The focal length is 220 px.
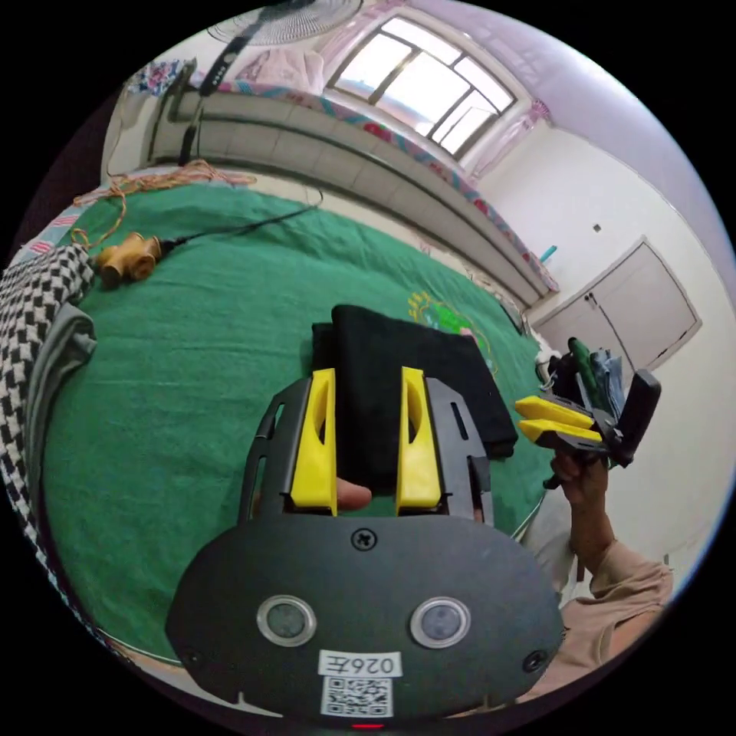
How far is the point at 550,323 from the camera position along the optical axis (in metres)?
1.87

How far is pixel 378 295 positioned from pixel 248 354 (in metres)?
0.24

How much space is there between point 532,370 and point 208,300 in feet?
2.96

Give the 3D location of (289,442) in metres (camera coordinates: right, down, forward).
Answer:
(-0.031, 0.026, 0.077)

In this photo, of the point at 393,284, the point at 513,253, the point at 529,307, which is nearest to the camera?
the point at 393,284

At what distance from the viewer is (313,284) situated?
0.968 ft

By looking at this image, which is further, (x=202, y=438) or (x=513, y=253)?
(x=513, y=253)

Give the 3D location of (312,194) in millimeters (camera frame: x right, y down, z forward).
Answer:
(-159, -503, 471)

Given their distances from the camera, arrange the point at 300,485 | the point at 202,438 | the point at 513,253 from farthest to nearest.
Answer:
1. the point at 513,253
2. the point at 202,438
3. the point at 300,485

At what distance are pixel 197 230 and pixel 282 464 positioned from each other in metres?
0.39

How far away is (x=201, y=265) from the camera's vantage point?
0.21 m

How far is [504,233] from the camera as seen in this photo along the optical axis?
1.17 meters

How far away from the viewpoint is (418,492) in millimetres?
63

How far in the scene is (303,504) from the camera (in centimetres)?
6.1

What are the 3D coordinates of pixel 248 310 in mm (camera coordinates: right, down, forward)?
(-137, -71, 218)

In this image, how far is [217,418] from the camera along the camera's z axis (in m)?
0.15

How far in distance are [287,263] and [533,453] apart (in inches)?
24.98

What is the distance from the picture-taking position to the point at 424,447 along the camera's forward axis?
0.08 metres

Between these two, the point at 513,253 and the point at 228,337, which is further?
the point at 513,253

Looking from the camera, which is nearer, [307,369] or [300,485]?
[300,485]

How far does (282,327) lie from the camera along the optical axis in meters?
0.23

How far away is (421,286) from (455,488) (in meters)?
0.48

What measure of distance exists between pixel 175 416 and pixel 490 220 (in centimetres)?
170.0
